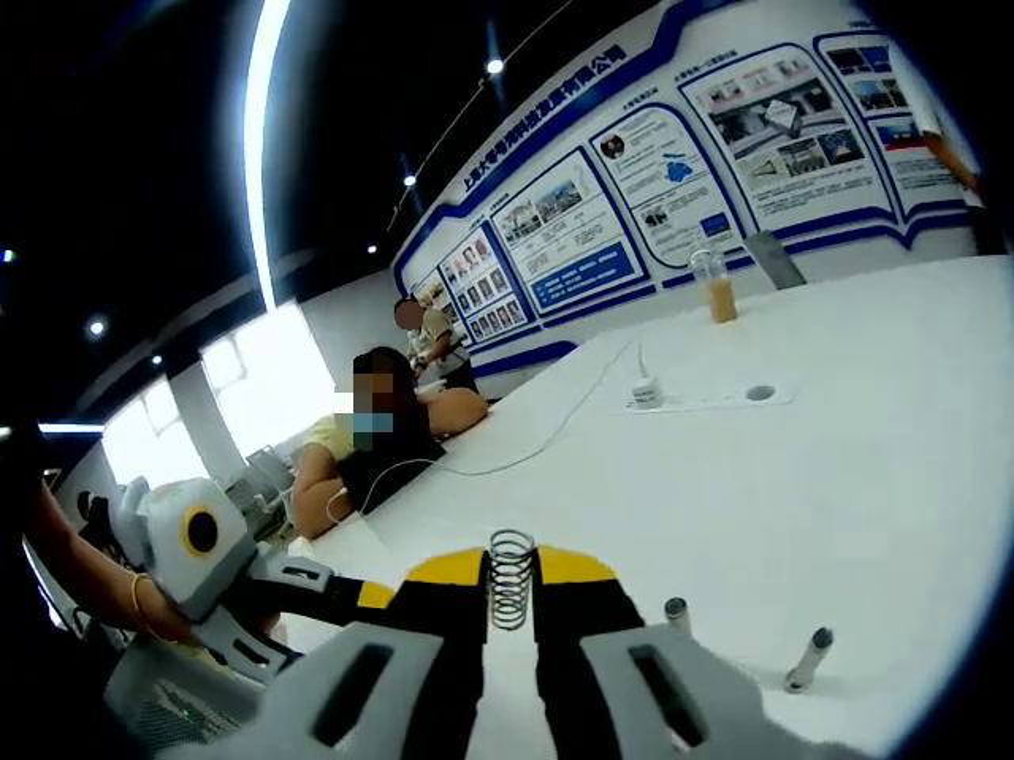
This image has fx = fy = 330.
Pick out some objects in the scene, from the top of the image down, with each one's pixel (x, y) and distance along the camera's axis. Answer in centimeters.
1. white charger plug: [647, 393], 45.1 cm
2. gray chair: [260, 502], 314.7 cm
3. small metal cylinder: [677, 611], 11.8 cm

